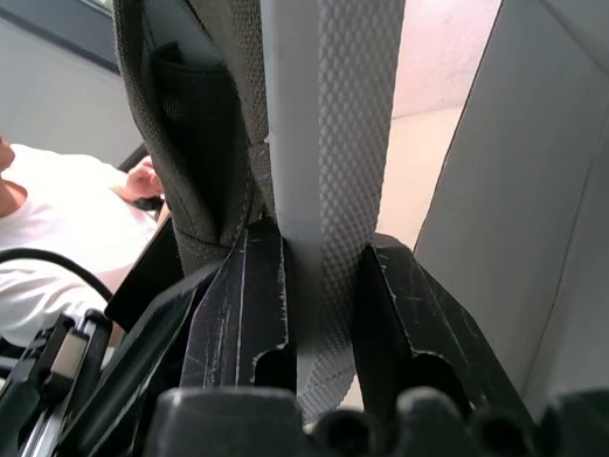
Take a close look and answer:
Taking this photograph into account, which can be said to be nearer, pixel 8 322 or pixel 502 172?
pixel 502 172

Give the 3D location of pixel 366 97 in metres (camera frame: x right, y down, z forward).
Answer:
(0.009, -0.018, 0.065)

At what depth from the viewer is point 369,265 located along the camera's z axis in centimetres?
7.6

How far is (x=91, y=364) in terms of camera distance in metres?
0.140

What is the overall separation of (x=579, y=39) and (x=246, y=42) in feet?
0.639

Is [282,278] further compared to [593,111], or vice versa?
[593,111]

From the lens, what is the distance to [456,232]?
0.188 meters

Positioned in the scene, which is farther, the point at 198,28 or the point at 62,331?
the point at 62,331

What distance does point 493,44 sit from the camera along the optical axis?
0.180 metres

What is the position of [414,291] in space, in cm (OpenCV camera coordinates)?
(1.6, 0.9, 7.0)

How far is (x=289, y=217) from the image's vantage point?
75 millimetres

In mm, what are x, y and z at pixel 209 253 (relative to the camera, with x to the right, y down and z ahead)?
(-28, 7, 135)

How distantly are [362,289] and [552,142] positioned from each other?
18.4 centimetres

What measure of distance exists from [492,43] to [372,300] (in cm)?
14.8

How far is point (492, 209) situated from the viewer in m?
0.200

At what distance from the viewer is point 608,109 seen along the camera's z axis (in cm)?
24.6

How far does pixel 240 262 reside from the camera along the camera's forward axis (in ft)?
0.243

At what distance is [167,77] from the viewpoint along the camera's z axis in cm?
11.7

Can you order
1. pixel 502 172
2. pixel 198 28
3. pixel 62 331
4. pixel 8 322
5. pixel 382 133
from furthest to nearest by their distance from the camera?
pixel 8 322, pixel 502 172, pixel 62 331, pixel 198 28, pixel 382 133

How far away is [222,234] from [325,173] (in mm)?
67

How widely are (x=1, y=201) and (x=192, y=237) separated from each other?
877 millimetres

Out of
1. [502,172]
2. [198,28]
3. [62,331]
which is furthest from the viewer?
[502,172]
